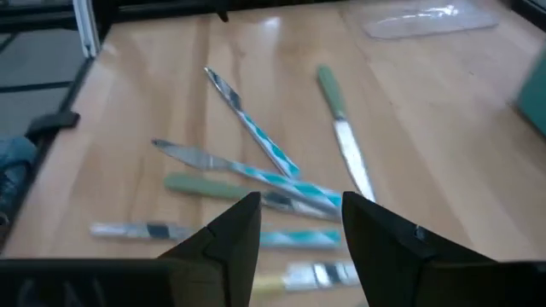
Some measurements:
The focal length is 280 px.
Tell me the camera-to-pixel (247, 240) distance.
Its depth is about 78 mm.
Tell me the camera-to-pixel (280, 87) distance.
Its depth is about 367 mm.
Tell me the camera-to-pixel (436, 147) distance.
Its depth is about 295 mm.
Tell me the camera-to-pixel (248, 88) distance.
Its depth is about 368 mm.
